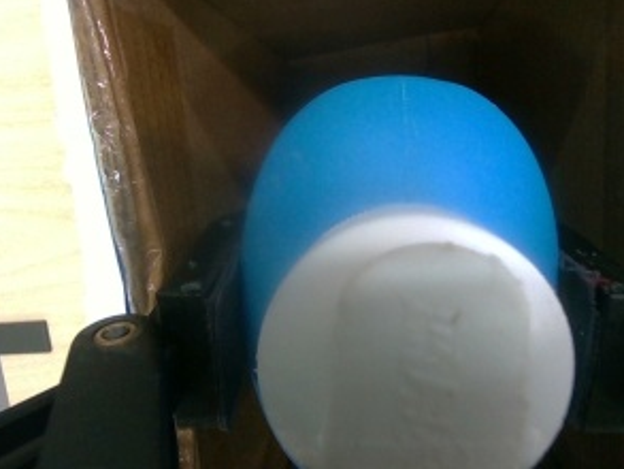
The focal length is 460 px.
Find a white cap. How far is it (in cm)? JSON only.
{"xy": [416, 350], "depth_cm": 5.7}
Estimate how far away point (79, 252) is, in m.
0.28
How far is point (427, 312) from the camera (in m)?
0.06
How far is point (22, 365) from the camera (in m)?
0.31
